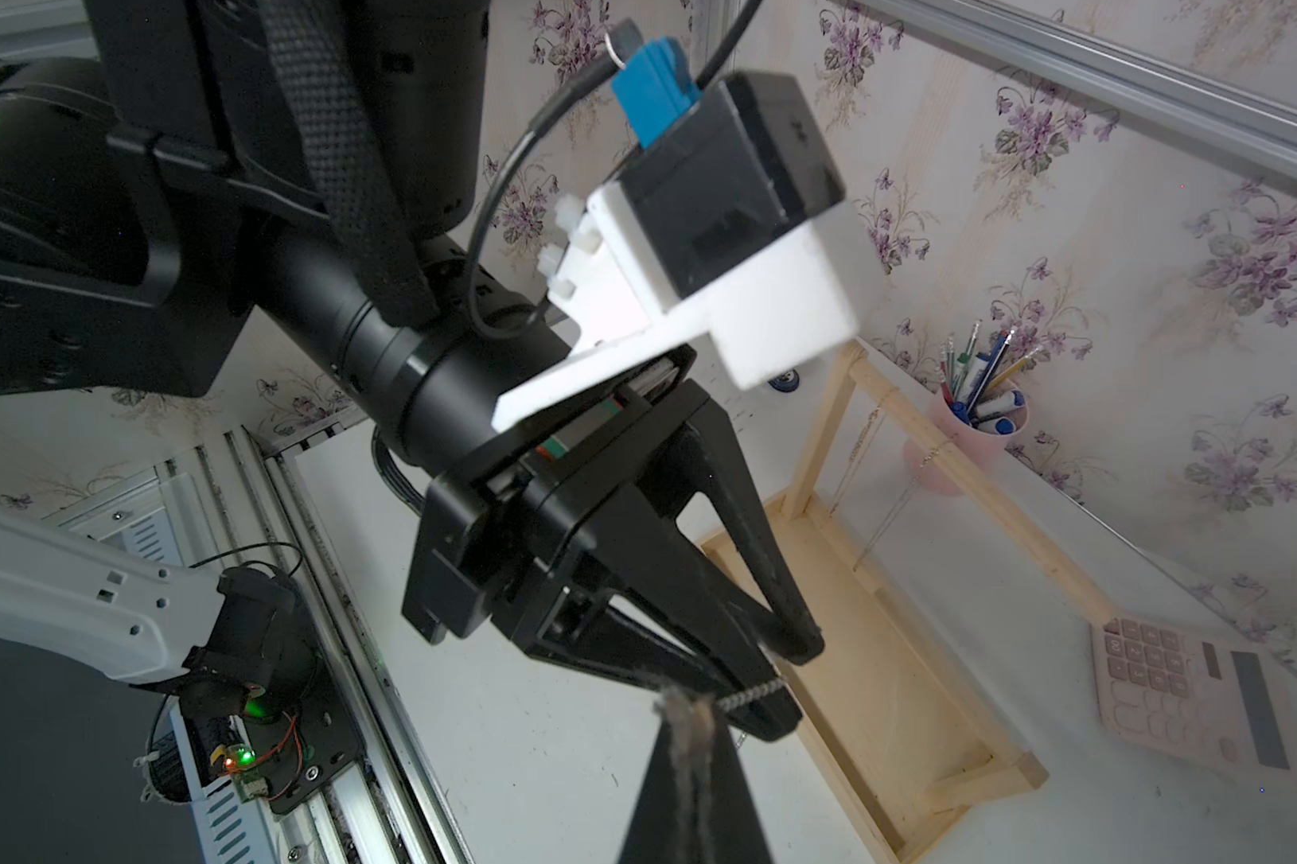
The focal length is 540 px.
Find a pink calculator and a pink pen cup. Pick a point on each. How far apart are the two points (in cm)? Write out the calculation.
Pink calculator: at (1191, 694), depth ≈ 50.6 cm
Pink pen cup: at (990, 441), depth ≈ 56.2 cm
Offset across the image ≈ 27.3 cm
Depth offset = 56.2 - 50.6 = 5.6 cm
Straight-line distance = sqrt(offset across the image^2 + depth offset^2) = sqrt(27.3^2 + 5.6^2) = 27.9 cm
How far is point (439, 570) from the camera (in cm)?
13.4
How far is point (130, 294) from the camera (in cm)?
13.0
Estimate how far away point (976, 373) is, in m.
0.596
